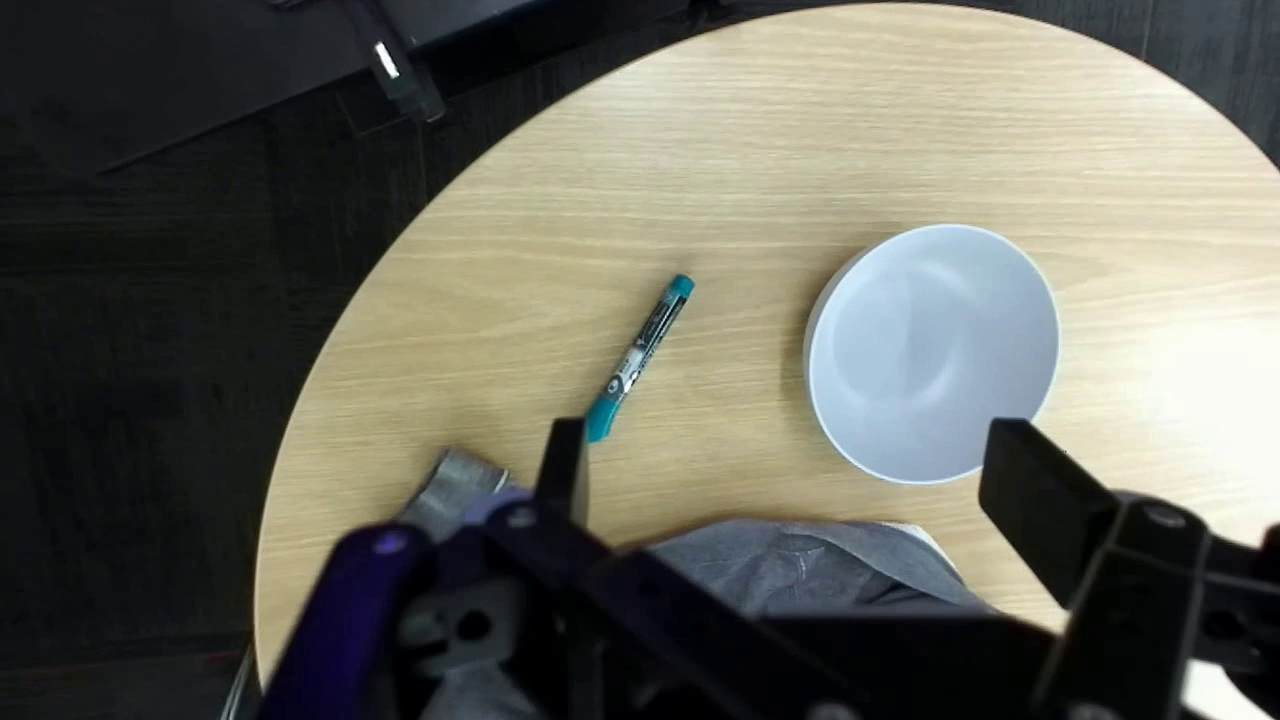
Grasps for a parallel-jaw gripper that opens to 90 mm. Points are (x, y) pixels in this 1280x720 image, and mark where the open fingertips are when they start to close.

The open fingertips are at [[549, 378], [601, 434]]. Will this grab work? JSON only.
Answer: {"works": false, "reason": "slips"}

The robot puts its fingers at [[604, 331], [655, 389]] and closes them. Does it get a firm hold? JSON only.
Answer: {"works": true}

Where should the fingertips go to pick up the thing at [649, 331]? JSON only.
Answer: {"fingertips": [[614, 337], [660, 362]]}

